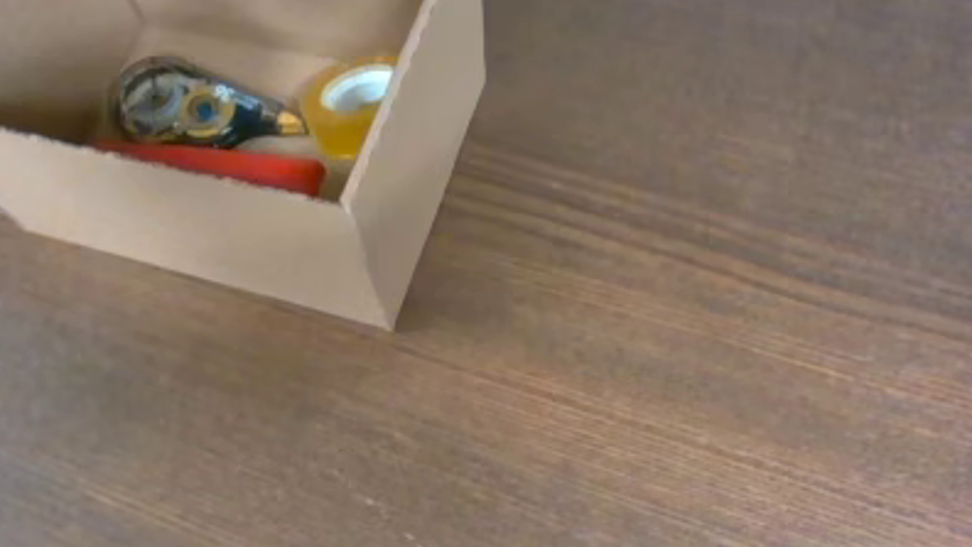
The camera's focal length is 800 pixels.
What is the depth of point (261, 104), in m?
0.380
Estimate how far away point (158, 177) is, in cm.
26.7
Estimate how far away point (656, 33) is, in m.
0.376
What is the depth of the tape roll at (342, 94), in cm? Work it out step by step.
Actual size ≈ 4.4 cm
Edges: (320, 148), (358, 63)
Size in the image = sqrt((358 - 320)^2 + (148 - 63)^2) = 93 px
Distance = focal length * actual size / size in the image = 800 * 4.4 / 93 = 37.8 cm
